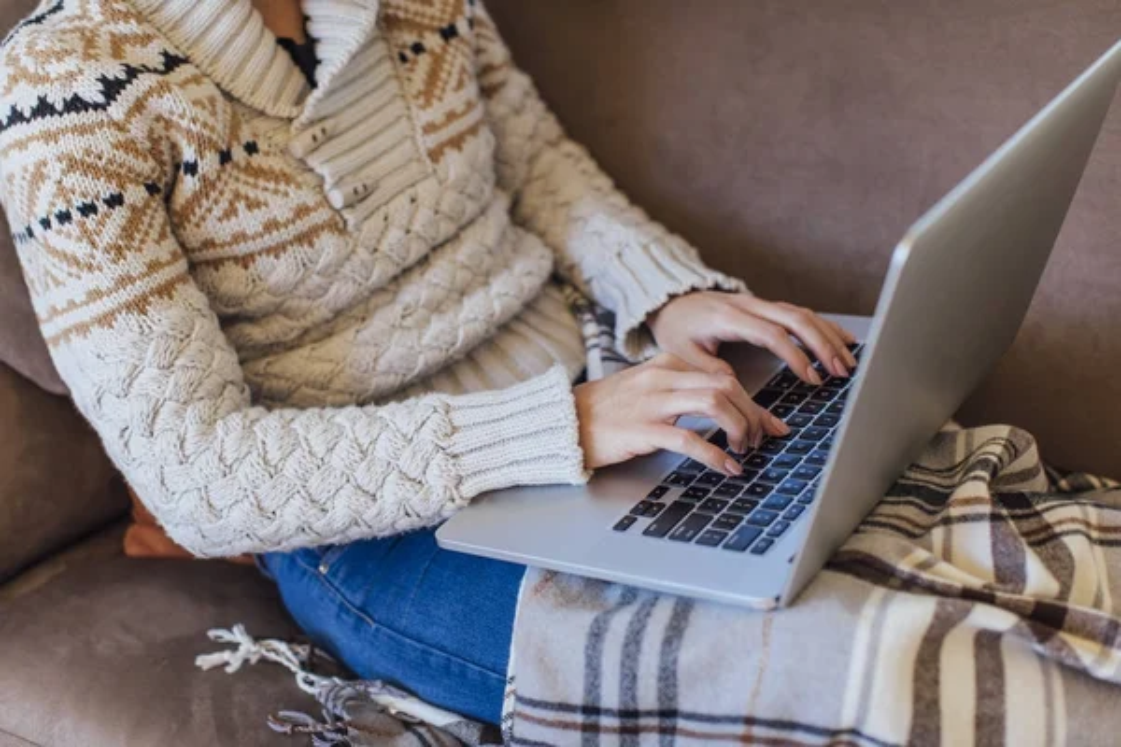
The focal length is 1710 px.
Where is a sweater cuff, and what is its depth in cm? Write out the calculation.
Position in the image: (656, 288)
Edges: (615, 322), (697, 256)
Apparent size = √((697 − 615)² + (322 − 256)²) = 105 px
True size ≈ 8.9 cm
Distance from the camera = focal length × true size / apparent size = 1710 × 8.9 / 105 = 144.9 cm
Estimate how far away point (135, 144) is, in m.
1.211
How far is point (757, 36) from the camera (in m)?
1.509
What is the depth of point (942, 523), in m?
1.145
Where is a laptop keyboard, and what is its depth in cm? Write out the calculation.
Position in the image: (761, 479)
Edges: (669, 540), (862, 352)
Apparent size = √((862 − 669)² + (540 − 352)²) = 269 px
True size ≈ 18.6 cm
Distance from the camera = focal length × true size / apparent size = 1710 × 18.6 / 269 = 118.2 cm
